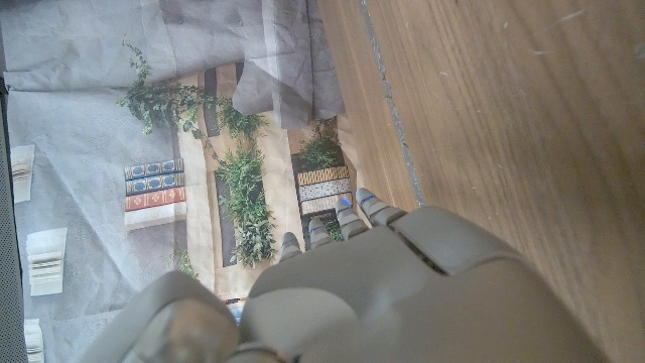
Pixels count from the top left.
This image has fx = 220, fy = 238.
- Point (147, 136) farther than point (563, 228) by in cm?
- Around 43.1 centimetres.
- Point (259, 85) farther than point (511, 126) by in cm?
- Around 44.5 centimetres.
- Estimate the camera's range to point (230, 32). Use cm.
- Around 59.2 centimetres.
- Camera-to-point (289, 85) range in cm?
- Around 58.8 centimetres.
- What's the camera's distance to point (341, 147) in cm?
- Around 54.3 centimetres.
- What distance separates point (259, 85) from point (230, 32) in cm?
- Around 15.8 centimetres.
